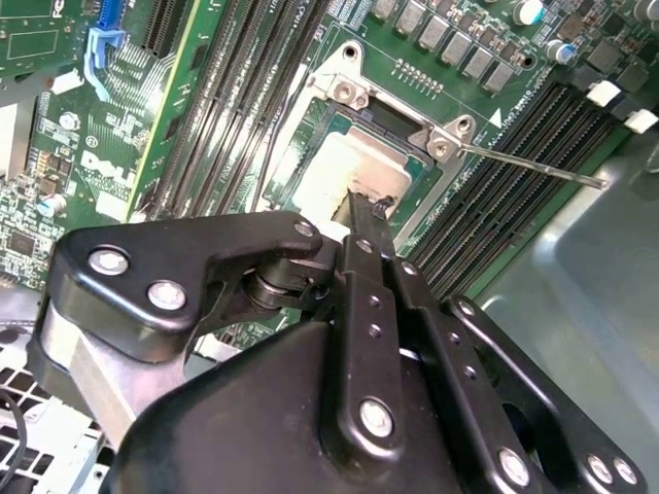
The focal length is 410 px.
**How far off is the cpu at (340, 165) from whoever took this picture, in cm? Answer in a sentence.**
Seen from the camera, the cpu at (340, 165) lies at a depth of 17.5 centimetres.

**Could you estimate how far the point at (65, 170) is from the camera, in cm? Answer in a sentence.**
The point at (65, 170) has a depth from the camera of 18.7 centimetres.

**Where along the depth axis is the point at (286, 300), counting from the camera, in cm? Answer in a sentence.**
The picture puts the point at (286, 300) at a depth of 11.1 centimetres.

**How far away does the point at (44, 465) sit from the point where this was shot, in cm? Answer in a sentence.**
From where the picture was taken, the point at (44, 465) is about 22.0 centimetres away.

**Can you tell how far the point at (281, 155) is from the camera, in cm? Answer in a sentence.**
The distance from the camera to the point at (281, 155) comes out to 18.0 centimetres.

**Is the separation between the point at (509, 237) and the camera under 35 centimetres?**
Yep

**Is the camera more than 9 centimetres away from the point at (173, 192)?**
Yep

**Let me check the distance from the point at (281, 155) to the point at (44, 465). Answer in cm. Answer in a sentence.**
The point at (281, 155) and the point at (44, 465) sit about 21.2 centimetres from each other.

